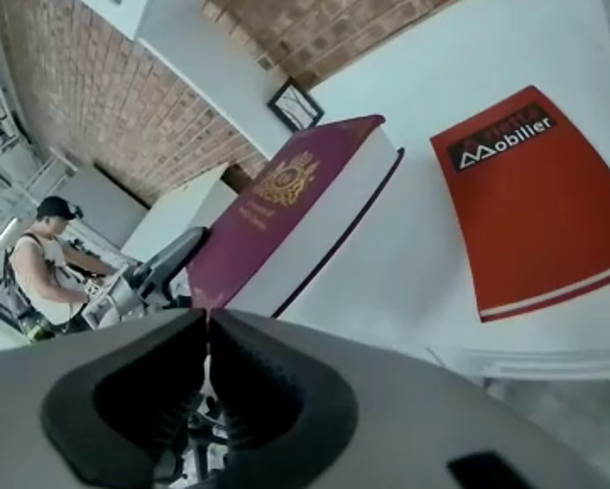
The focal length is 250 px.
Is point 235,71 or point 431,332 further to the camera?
point 235,71

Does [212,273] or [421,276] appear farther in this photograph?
[421,276]

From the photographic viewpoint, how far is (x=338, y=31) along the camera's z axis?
57.1cm

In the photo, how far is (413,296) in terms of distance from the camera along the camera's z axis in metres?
0.340

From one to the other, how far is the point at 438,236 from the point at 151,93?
124.5cm

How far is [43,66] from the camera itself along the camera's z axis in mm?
801

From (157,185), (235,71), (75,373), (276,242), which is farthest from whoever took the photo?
(157,185)

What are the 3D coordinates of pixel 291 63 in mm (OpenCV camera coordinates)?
(-8, -553, 686)

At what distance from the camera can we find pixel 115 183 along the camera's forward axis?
205.6cm

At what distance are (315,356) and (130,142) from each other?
1842 mm

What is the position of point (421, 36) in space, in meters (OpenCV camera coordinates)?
(0.303, -0.439, 0.481)

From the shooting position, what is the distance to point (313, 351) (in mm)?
86

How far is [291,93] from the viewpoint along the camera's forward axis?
0.658 metres

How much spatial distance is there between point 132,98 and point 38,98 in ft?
4.542

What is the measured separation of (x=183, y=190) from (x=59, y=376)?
1.623 m

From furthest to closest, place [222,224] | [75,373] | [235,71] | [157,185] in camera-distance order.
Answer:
[157,185] > [235,71] > [222,224] > [75,373]

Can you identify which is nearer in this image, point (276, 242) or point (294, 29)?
point (276, 242)

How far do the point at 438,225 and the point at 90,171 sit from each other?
2.738m

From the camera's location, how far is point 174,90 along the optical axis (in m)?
0.868

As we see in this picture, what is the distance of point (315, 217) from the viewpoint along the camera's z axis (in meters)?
0.209

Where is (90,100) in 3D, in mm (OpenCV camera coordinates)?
(-1286, -871, 1033)

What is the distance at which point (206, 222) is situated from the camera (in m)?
1.092

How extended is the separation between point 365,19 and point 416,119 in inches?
13.13
